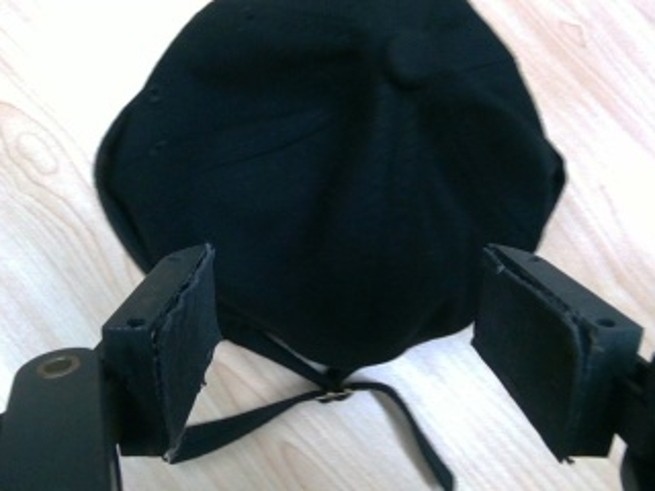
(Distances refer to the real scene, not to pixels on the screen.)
The vector from pixel <164, 99> to pixel <91, 344> has a length of 0.116 metres.
From the lens, pixel <289, 281> is about 0.158 metres away.
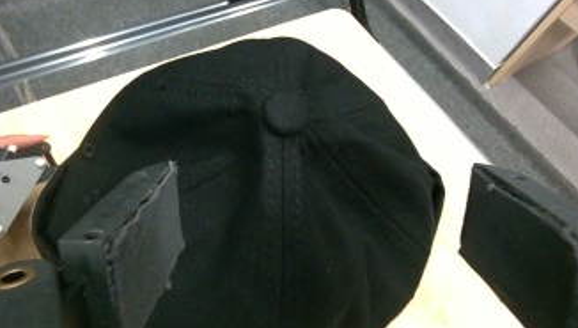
The vector from pixel <57, 224> to pixel <316, 158> has a length of 0.129 metres.
From the lens, pixel <268, 295> is about 0.137 metres away.
